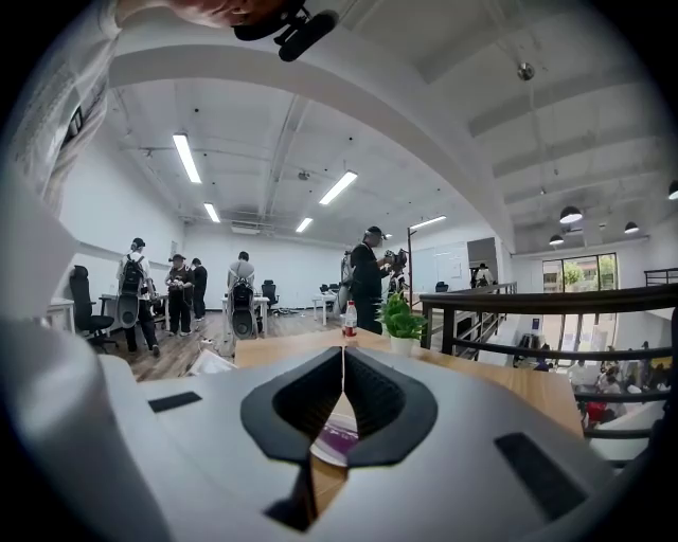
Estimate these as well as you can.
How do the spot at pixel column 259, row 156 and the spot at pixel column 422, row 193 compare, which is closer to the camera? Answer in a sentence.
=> Of the spot at pixel column 422, row 193 and the spot at pixel column 259, row 156, the one nearer the lens is the spot at pixel column 259, row 156.
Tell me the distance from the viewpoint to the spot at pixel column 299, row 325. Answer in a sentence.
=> The depth at the spot at pixel column 299, row 325 is 3.68 meters.
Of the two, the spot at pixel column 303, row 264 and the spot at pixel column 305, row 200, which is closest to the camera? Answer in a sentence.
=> Of the two, the spot at pixel column 303, row 264 and the spot at pixel column 305, row 200, the one nearest the camera is the spot at pixel column 305, row 200.
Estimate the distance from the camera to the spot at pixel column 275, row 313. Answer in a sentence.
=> The z-distance from the camera to the spot at pixel column 275, row 313 is 4.81 meters.
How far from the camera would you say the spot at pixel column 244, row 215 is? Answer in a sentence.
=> The distance from the camera to the spot at pixel column 244, row 215 is 4.82 meters.
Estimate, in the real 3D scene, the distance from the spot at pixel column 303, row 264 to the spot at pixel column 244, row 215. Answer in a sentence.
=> The vector from the spot at pixel column 303, row 264 to the spot at pixel column 244, row 215 has a length of 2.76 meters.
